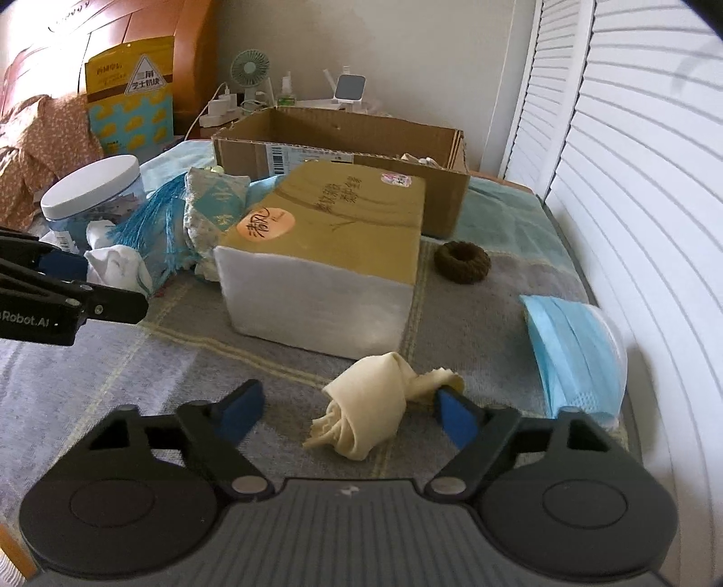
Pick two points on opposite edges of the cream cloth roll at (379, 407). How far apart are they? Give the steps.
Actual size ≈ 3.6 cm
Opposite edges: (351, 365), (396, 432)
Size in the image = √((396 - 351)² + (432 - 365)²) = 81 px
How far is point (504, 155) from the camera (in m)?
0.803
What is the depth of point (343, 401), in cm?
13.1
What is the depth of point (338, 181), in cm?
20.7
